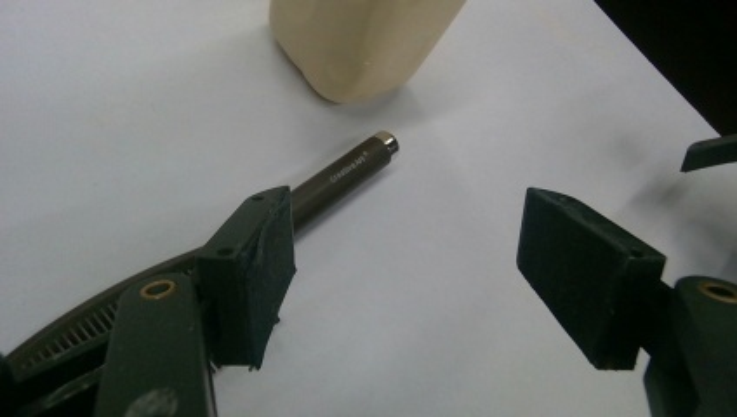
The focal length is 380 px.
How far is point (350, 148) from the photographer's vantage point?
23.0 cm

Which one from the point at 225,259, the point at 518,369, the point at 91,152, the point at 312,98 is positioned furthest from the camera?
the point at 312,98

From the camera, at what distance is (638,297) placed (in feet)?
0.232

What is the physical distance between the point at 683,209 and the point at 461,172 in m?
0.249

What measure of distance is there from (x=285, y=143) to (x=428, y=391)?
0.151 meters

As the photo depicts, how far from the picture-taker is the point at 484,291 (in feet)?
0.728

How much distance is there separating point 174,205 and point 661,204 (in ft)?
1.285

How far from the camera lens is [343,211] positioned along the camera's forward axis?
0.209m

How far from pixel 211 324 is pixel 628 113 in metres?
0.449

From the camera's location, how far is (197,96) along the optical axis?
0.205 metres

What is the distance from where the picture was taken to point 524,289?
23.4 centimetres

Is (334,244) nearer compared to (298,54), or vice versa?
(334,244)

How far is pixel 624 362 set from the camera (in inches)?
2.96

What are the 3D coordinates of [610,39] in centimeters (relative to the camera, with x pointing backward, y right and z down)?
(-44.6, 28.9, -20.2)

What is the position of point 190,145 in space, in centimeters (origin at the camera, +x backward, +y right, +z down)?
(-19.1, -9.1, -3.2)

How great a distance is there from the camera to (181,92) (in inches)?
7.95

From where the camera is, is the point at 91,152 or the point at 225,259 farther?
the point at 91,152
